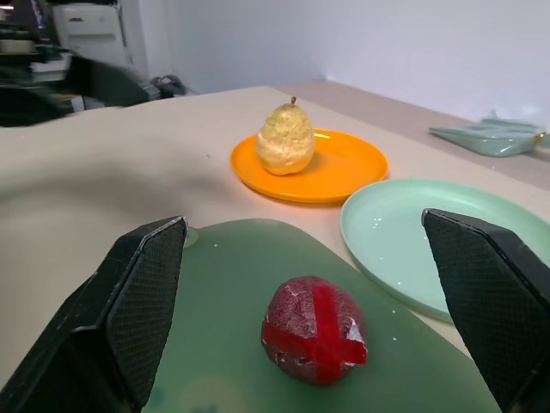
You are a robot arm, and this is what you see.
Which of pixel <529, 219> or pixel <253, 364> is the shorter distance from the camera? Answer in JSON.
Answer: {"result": "pixel <253, 364>"}
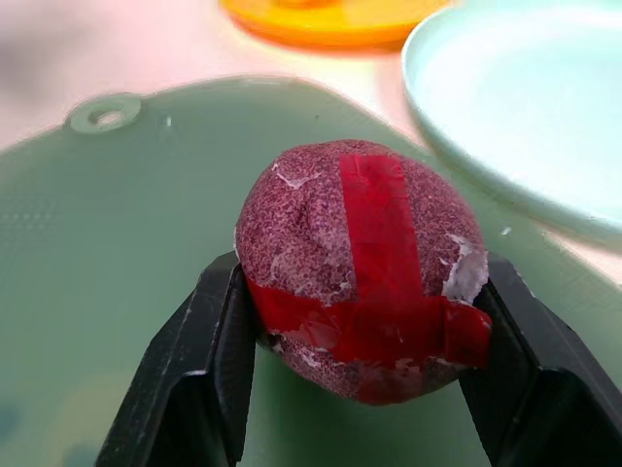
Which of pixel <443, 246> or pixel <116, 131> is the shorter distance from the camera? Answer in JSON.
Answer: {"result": "pixel <443, 246>"}
